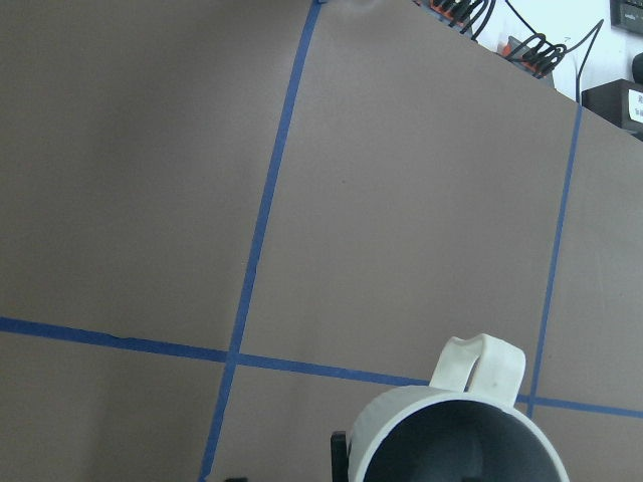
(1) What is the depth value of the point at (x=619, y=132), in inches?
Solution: 26.5 in.
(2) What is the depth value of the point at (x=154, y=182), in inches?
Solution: 15.1 in.
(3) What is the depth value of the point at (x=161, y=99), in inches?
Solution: 15.3 in.
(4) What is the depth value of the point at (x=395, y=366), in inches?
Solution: 19.3 in.
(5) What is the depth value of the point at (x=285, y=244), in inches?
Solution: 17.2 in.
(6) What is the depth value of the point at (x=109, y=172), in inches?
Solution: 14.5 in.
